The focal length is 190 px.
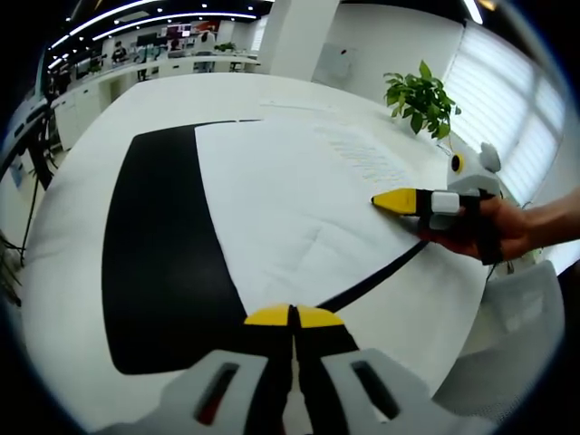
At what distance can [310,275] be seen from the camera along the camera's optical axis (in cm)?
14.0

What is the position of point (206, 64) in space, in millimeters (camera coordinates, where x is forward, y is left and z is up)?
(2906, 1908, 3392)

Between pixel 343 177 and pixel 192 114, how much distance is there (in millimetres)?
300

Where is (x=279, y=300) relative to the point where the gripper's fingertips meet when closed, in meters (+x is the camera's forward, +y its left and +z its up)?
(0.007, 0.012, 0.002)

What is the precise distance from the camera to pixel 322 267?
147 mm

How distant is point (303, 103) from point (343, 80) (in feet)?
9.79

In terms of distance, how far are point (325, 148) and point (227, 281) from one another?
9.52 inches

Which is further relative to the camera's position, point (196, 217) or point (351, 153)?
point (351, 153)

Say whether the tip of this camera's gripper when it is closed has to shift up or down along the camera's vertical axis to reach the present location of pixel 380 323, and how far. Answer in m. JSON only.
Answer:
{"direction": "down", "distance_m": 0.030}

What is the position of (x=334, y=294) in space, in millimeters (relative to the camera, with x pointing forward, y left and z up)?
(134, -32, -59)

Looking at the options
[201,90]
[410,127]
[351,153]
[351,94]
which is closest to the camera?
[351,153]

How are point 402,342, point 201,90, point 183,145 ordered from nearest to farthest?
1. point 402,342
2. point 183,145
3. point 201,90

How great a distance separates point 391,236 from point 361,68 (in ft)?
10.67

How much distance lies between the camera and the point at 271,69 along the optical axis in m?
2.08

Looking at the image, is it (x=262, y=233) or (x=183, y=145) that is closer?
(x=262, y=233)

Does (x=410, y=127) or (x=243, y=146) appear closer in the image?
(x=243, y=146)

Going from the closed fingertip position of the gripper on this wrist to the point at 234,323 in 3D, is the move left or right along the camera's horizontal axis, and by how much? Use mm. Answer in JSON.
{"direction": "left", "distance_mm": 41}

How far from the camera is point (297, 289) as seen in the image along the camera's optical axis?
13.1 centimetres

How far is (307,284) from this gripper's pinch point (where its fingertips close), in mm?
23

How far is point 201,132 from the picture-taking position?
24.7cm

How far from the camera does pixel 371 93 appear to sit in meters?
2.26

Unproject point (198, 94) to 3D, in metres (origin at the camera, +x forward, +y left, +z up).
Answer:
(0.385, 0.246, 0.325)

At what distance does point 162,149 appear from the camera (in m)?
0.20

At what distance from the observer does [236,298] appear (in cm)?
11.9

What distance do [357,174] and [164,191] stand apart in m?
0.24

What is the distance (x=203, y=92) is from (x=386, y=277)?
22.57 inches

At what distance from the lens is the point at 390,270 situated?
16.7 centimetres
